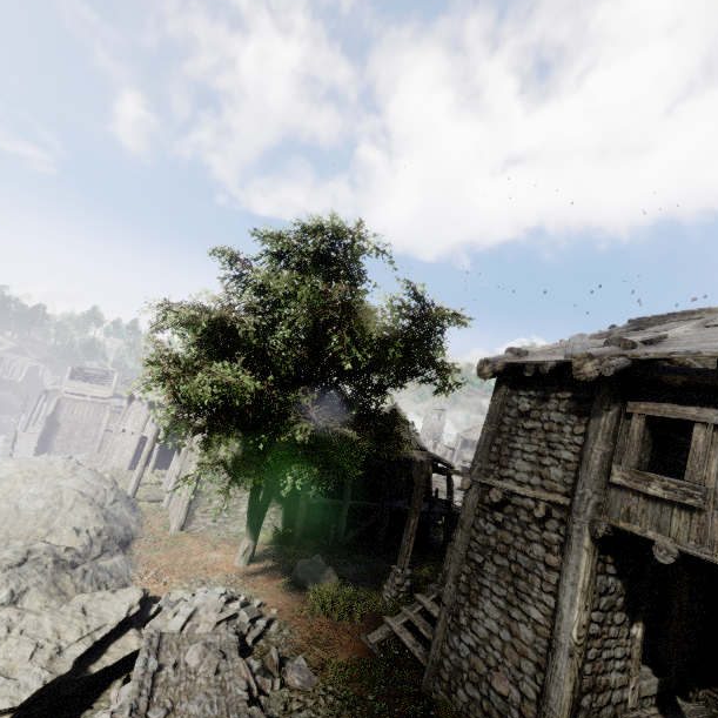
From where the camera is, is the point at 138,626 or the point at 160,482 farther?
the point at 160,482

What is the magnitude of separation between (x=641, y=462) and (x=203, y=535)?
17.9 metres

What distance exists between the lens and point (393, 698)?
26.6 ft

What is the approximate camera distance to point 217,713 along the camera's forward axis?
21.7 ft

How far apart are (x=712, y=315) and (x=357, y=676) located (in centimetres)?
1224

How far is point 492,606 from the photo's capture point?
7.76 meters

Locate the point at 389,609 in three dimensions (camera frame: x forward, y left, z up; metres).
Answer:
(12.08, -0.98, -8.02)

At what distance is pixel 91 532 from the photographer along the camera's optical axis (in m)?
13.7

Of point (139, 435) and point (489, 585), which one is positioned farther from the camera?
point (139, 435)

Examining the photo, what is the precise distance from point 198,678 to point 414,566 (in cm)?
1223

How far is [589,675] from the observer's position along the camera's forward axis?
6423 millimetres

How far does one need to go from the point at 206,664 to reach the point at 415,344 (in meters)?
9.59

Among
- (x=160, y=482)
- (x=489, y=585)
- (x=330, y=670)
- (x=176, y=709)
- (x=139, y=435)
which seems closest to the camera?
(x=176, y=709)

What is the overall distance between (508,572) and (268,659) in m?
5.84

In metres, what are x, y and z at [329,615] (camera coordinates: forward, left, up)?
(11.31, 0.88, -7.69)

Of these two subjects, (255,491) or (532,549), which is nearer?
(532,549)

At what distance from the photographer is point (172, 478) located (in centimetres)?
2213

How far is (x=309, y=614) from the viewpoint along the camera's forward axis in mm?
11415

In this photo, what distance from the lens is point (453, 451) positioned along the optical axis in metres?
66.3

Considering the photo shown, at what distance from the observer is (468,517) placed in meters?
8.93

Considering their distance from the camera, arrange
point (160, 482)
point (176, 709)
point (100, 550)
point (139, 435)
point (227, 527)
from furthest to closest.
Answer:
point (139, 435)
point (160, 482)
point (227, 527)
point (100, 550)
point (176, 709)

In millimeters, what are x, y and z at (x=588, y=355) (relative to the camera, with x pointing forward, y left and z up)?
(7020, -4265, 61)

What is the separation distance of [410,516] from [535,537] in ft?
19.4
